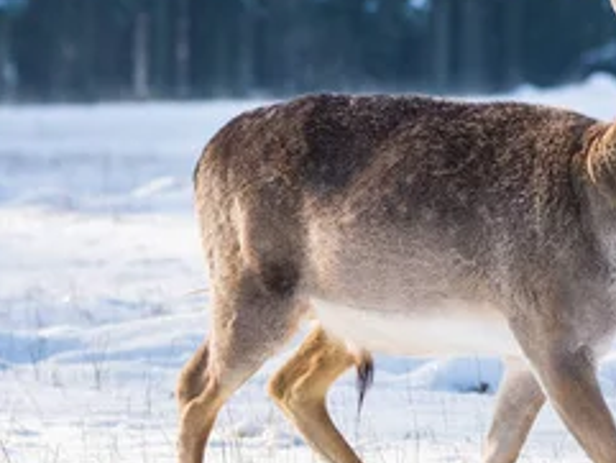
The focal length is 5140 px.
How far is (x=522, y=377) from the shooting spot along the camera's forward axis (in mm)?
15414

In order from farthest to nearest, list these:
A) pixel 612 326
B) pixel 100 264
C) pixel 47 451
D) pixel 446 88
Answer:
pixel 446 88 → pixel 100 264 → pixel 47 451 → pixel 612 326

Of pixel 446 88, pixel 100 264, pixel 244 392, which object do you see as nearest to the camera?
pixel 244 392

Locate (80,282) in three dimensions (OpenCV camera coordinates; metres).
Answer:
(-1.23, 0.28, 27.81)

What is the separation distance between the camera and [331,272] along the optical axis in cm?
1535

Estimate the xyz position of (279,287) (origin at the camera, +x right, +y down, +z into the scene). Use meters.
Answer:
(-0.08, 0.17, 15.51)

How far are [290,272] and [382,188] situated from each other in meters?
0.44

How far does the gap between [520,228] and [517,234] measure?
0.06 feet

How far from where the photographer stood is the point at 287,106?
1607cm

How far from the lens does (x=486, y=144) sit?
15390 millimetres

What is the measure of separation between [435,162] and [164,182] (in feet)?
76.6

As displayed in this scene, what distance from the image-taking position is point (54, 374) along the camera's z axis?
21.0 metres

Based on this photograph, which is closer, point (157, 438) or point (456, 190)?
point (456, 190)

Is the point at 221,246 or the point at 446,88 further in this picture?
the point at 446,88

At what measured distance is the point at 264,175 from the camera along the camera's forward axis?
617 inches

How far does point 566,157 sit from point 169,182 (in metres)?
23.4

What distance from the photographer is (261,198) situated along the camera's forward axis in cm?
1562

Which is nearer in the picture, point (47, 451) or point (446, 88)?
point (47, 451)

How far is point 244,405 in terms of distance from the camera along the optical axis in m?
20.0

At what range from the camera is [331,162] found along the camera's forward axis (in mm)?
15571

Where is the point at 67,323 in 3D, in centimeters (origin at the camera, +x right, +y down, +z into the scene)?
(-115, 44, 2472)

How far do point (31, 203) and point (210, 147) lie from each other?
20.3 metres

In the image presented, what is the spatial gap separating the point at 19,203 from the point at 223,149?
20.5m
